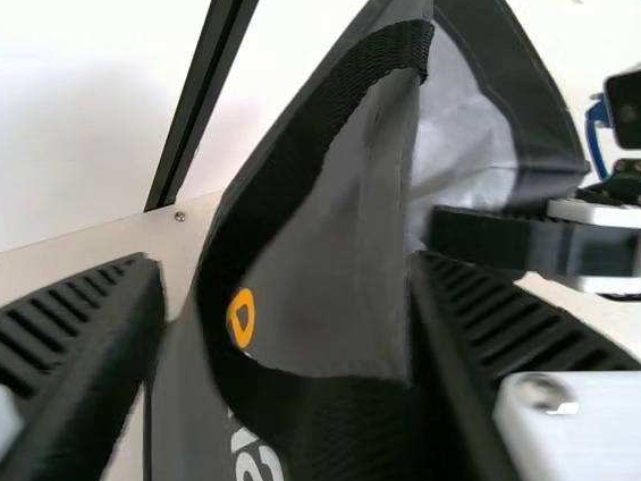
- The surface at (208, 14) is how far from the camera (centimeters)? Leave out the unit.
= 31.7
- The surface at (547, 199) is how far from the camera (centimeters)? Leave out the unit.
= 22.4
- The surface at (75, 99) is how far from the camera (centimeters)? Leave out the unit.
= 30.8
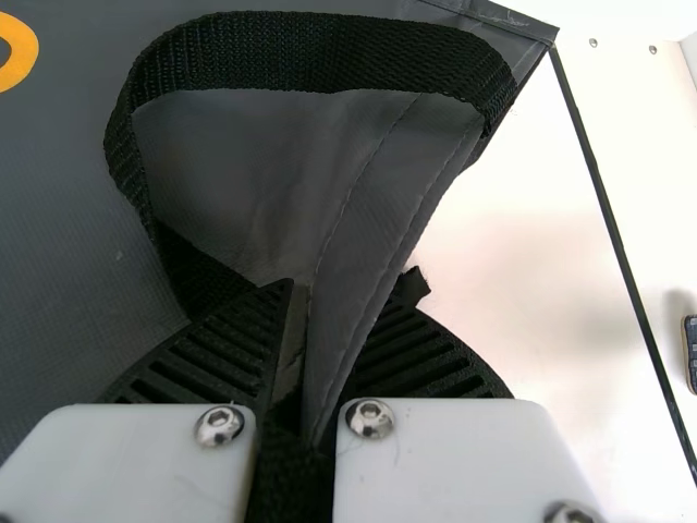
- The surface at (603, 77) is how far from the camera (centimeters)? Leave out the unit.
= 54.9
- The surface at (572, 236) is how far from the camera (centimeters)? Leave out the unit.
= 45.5
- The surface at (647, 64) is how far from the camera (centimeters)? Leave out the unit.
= 60.0
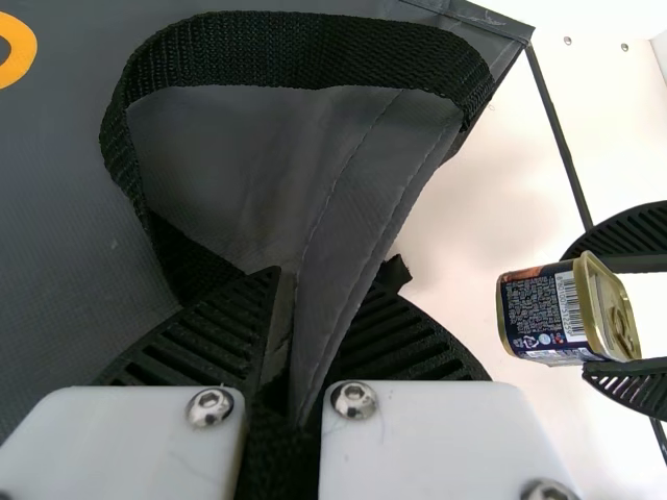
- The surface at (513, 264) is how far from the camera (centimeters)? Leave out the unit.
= 42.0
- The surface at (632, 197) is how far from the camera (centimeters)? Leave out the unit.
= 53.6
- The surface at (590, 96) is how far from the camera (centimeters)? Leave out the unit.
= 54.8
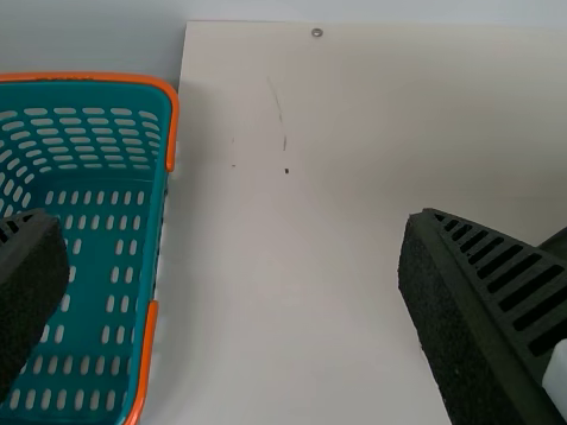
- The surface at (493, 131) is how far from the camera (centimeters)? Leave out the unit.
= 53.4
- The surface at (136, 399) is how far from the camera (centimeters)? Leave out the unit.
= 32.8
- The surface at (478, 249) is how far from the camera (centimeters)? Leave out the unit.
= 9.8
